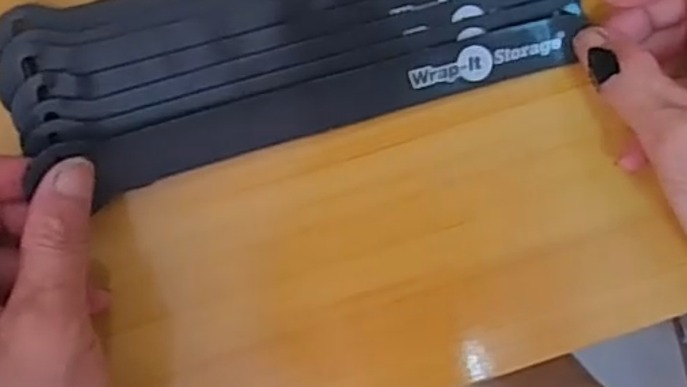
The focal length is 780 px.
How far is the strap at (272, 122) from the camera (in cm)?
27.9
